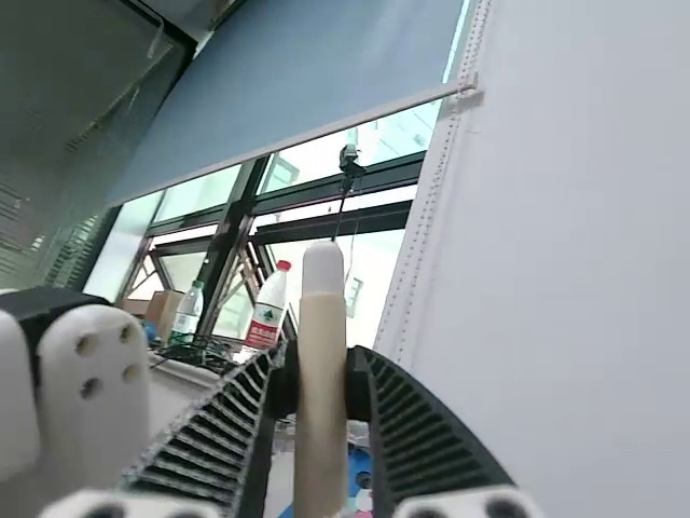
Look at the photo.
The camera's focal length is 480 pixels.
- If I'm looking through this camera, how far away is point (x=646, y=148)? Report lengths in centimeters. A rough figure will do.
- about 54 cm
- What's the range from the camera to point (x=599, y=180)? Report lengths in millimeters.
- about 559 mm
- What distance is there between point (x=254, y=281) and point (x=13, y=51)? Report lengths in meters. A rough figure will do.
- about 2.16 m
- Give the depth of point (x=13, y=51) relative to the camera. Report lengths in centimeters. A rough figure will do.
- about 242 cm
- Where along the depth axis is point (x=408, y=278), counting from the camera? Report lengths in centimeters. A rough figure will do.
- about 70 cm
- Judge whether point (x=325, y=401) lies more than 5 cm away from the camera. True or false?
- true
